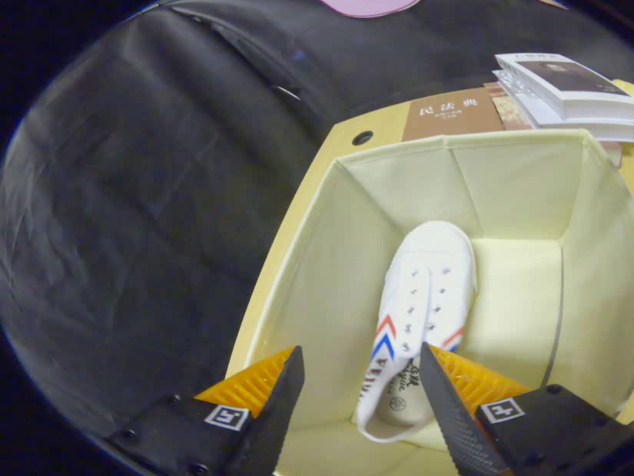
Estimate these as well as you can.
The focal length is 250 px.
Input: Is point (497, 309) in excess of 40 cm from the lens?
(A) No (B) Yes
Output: A
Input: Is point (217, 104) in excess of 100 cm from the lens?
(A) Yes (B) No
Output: B
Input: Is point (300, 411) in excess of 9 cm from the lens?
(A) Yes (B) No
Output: A
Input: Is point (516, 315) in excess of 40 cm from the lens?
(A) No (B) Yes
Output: A
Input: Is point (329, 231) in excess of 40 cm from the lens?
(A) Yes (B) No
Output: B
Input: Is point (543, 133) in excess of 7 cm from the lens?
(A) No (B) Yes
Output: B
